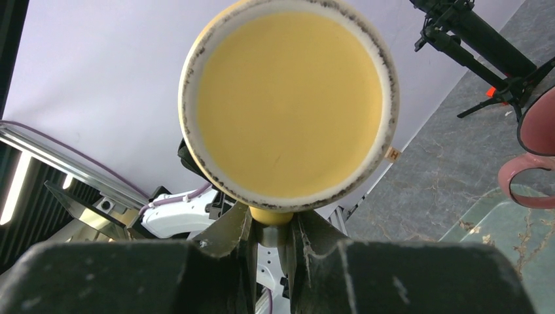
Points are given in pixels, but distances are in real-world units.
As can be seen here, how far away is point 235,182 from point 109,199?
86.3 cm

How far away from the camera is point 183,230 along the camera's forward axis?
43.6 centimetres

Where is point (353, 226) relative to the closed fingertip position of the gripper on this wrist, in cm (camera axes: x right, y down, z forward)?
(19.0, 15.0, 54.2)

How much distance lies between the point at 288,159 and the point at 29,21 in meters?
0.908

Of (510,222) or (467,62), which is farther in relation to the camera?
(467,62)

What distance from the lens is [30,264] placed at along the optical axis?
0.033m

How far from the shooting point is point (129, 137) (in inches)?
29.98

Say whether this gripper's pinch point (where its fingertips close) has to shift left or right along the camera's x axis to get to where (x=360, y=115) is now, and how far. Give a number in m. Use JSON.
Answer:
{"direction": "right", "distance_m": 0.023}

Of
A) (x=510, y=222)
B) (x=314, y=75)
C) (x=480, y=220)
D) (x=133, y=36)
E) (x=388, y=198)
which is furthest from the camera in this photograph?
(x=133, y=36)

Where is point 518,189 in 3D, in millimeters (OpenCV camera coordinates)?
(302, 39, 348)

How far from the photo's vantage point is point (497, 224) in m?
0.362

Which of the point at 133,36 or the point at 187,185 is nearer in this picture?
the point at 133,36

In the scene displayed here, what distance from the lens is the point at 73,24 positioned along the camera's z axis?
0.672 meters

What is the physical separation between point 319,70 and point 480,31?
0.481 metres

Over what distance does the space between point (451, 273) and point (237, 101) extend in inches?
2.25

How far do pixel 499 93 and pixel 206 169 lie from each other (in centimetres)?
50.8

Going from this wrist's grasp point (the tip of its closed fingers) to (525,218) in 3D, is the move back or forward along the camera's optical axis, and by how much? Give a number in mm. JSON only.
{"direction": "forward", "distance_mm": 187}

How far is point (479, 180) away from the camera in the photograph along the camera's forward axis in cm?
42.8

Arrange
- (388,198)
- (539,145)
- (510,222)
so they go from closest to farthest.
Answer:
(539,145)
(510,222)
(388,198)

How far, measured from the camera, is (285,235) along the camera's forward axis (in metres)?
0.106

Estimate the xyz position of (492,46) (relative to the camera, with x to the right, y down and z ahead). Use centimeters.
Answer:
(32.3, -16.6, 41.8)

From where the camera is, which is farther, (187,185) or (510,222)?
(187,185)

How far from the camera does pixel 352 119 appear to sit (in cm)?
7.3

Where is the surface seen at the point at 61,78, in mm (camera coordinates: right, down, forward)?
(-550, -205, 719)

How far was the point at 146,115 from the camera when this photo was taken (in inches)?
29.09

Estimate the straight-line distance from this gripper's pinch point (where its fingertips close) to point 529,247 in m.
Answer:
0.342

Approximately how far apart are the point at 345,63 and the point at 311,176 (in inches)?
1.19
